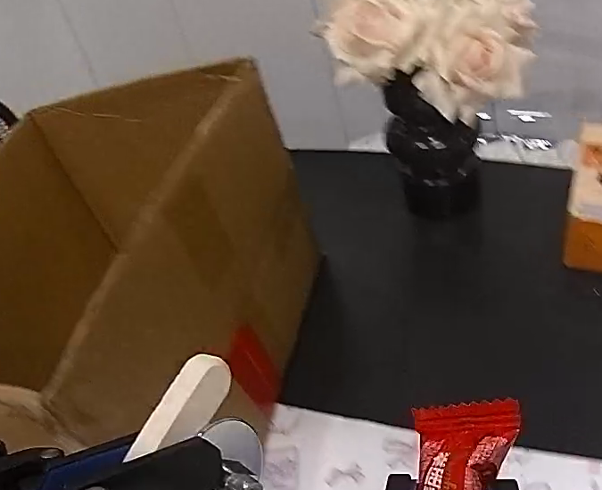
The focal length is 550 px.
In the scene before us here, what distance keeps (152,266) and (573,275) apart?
14.51 inches

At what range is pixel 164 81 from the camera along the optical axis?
0.442m

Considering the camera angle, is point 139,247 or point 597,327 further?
point 597,327

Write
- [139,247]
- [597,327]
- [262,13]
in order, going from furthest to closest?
[262,13], [597,327], [139,247]

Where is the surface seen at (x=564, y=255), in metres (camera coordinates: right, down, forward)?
(0.248, 0.004, 0.480)

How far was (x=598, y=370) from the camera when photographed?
0.380m

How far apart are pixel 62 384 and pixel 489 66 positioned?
34.3 centimetres

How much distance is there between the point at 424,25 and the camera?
0.390 meters

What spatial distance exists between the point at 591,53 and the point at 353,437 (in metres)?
0.983

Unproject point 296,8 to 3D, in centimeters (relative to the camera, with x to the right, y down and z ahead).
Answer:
(-4.4, -58.9, 129.1)

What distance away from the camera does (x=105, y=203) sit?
1.796ft

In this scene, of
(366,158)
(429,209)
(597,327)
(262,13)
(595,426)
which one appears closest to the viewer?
(595,426)

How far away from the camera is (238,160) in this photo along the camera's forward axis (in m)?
0.381

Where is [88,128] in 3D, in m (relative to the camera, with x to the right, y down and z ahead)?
(-0.200, -0.113, 0.478)

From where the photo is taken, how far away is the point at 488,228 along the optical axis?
526mm

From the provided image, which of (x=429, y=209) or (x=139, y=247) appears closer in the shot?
(x=139, y=247)

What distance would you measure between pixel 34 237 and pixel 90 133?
0.355 feet

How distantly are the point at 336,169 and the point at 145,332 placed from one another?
41.1cm

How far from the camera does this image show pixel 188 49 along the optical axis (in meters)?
1.457

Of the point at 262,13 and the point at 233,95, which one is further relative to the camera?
the point at 262,13

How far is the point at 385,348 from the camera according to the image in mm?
444

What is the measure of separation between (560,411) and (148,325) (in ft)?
0.977

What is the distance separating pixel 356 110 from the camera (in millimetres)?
1475
